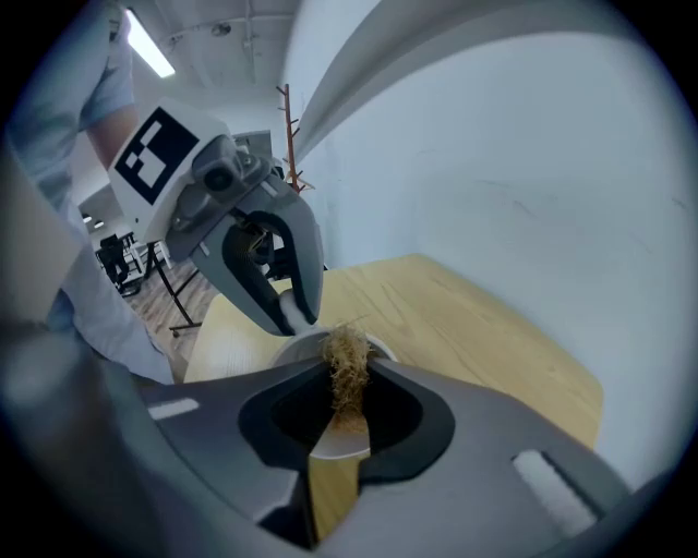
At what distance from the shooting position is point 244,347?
22.0cm

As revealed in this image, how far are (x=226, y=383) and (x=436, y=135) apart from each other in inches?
22.71

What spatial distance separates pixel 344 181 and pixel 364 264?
69.0cm

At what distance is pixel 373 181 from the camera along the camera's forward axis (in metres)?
0.649

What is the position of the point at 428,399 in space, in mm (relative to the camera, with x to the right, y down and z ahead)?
(30, 47, 51)

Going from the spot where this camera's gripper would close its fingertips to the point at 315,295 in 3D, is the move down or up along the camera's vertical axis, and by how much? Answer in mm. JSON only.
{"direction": "up", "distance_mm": 39}

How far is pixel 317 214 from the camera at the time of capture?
1.643 meters

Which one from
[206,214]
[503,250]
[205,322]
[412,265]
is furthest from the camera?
[412,265]

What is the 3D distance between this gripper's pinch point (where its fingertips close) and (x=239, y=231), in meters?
0.117

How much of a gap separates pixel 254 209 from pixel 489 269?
45.8 cm

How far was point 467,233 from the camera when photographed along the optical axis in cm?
35.8

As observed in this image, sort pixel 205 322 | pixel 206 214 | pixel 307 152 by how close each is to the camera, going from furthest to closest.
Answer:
pixel 307 152 → pixel 205 322 → pixel 206 214

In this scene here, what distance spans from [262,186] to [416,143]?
0.516 metres

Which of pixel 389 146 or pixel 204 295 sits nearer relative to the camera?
pixel 389 146

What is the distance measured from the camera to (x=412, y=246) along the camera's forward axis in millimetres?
556

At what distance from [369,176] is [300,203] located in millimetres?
693

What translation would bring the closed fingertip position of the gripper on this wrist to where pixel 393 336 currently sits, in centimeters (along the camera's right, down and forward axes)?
(7.4, 4.2, 14.3)

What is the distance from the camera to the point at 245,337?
237mm

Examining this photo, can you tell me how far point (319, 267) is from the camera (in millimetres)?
117

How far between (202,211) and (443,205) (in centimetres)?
49.6

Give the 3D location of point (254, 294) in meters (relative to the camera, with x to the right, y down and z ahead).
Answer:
(-0.071, 0.013, 0.111)

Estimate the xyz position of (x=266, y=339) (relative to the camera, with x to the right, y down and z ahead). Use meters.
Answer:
(-0.135, 0.101, 0.237)

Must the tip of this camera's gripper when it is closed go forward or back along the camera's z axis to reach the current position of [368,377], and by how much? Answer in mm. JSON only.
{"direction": "back", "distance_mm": 21}

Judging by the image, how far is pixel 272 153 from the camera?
2424 millimetres

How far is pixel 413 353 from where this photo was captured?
0.720 feet

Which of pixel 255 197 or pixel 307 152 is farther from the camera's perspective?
pixel 307 152

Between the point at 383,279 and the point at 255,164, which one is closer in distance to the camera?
the point at 255,164
